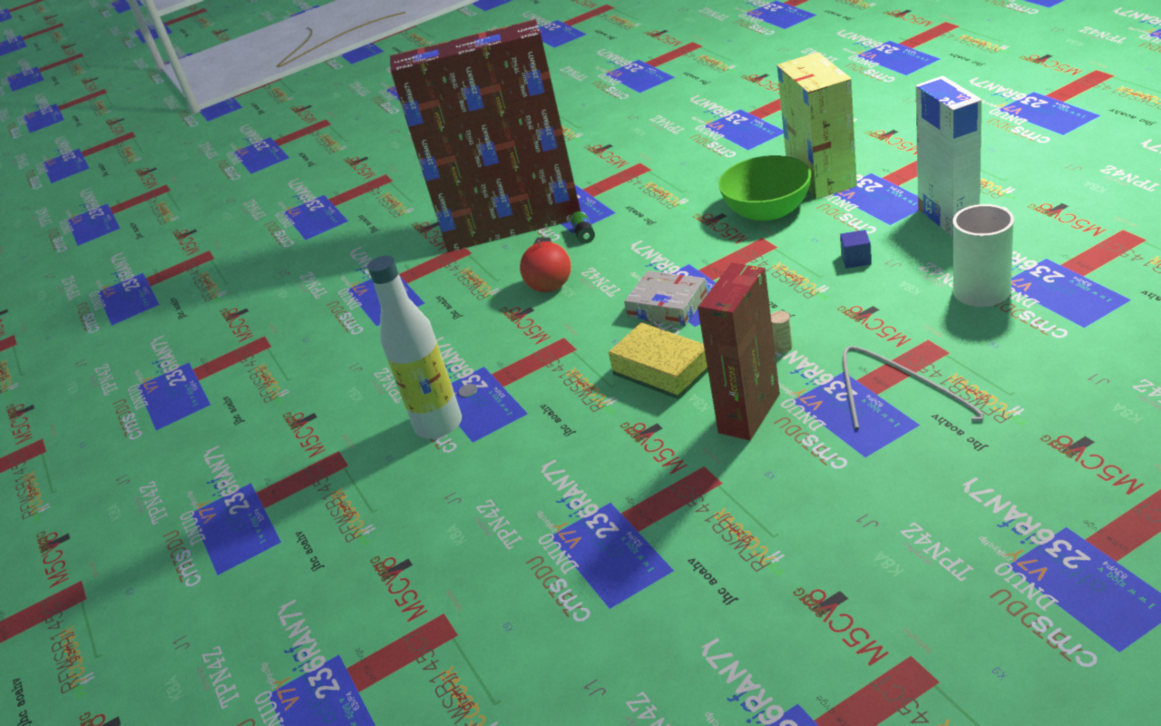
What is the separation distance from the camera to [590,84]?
2.06m

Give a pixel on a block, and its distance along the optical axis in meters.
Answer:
(855, 249), 1.446 meters

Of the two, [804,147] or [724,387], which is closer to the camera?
[724,387]

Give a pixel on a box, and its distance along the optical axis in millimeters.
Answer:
(739,349), 1175 millimeters

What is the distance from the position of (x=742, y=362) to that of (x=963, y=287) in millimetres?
339

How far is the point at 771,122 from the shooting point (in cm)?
181.2

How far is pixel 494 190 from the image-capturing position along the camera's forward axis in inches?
64.69

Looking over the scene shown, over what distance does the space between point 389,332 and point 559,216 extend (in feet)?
1.59

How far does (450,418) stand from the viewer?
1352 millimetres

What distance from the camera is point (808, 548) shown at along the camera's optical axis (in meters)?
1.11

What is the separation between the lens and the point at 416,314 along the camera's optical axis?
1.28 m

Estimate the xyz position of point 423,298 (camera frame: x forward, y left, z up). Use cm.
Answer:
(160.7, 22.1, 9.1)

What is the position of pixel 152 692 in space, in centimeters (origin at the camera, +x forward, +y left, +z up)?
(113.1, 42.3, -32.6)

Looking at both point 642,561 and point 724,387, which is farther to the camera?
point 724,387

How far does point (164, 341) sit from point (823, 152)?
0.97 meters

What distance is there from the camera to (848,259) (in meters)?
1.46

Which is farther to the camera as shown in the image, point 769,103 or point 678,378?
point 769,103

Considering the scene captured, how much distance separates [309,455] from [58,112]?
60.07 inches

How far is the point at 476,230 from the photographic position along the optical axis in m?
1.68
